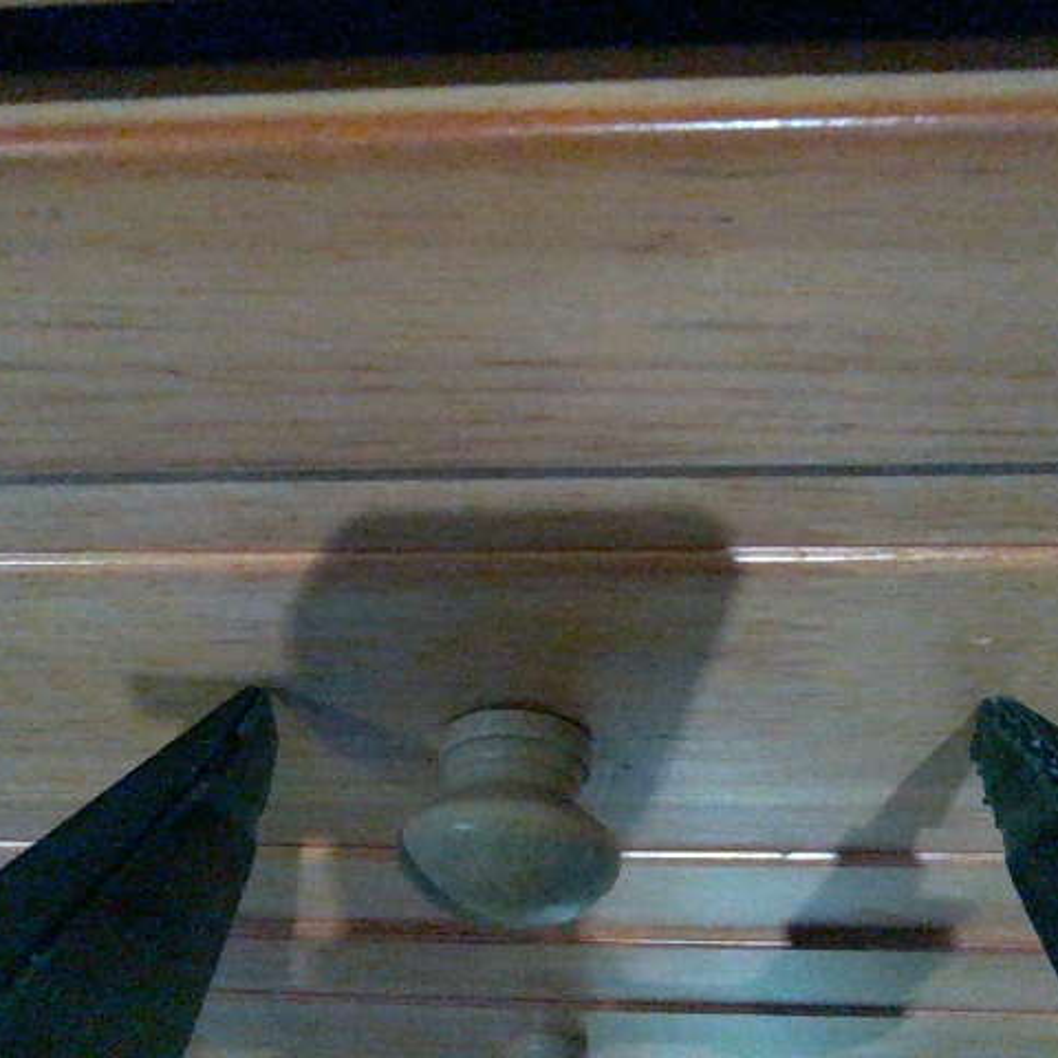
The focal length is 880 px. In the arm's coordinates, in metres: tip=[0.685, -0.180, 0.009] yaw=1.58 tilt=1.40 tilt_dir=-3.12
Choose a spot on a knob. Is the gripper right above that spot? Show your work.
Knob: at (508, 834)
Where the gripper would land: (620, 726)
Gap right in the image: about -0.012 m
Gap up in the image: about -0.016 m
Image right, in the arm's axes = (cos(yaw), sin(yaw)) = (cos(1.58), sin(1.58)) = (-0.009, 1.000)
Image up, in the arm's axes = (-sin(yaw), cos(yaw)) = (-1.000, -0.009)
Move = gap right * image right + gap up * image up = -0.012 * (-0.009, 1.000) + (-0.016) * (-1.000, -0.009) = (0.016, -0.012) m
Goal = tip + move = (0.685, -0.180) + (0.016, -0.012) = (0.701, -0.192) m
Distance to move = sqrt(0.016^2 + (-0.012)^2) = 0.02000 m
Lined up (within 0.02 m)? 0.02000 >= 0.02, so no
